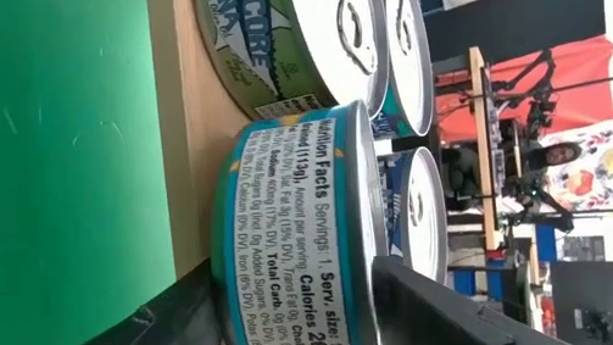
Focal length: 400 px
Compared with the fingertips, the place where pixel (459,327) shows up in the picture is lower.
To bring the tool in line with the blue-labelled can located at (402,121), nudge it right.
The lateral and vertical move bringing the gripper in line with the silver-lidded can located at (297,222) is 0.004 m to the left and 0.022 m up.
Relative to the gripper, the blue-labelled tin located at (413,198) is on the right.
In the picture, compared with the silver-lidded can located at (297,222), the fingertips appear lower.
